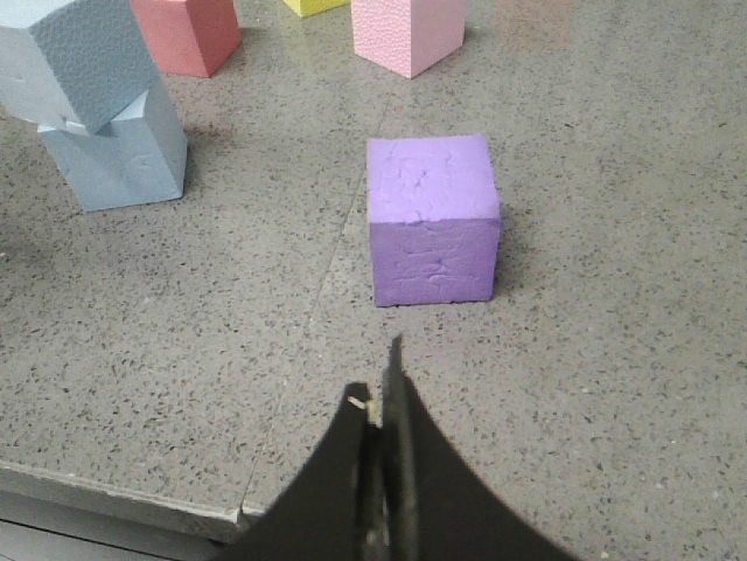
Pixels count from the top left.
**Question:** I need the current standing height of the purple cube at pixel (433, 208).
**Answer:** It's 60 mm tall.

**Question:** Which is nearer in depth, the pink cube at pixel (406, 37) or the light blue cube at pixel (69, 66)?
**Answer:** The light blue cube, I think.

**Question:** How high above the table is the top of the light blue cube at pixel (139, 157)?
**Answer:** It reaches 60 mm.

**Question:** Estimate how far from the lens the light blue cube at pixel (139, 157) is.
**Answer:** 332 mm.

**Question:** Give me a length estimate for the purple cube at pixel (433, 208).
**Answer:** My estimate is 80 mm.

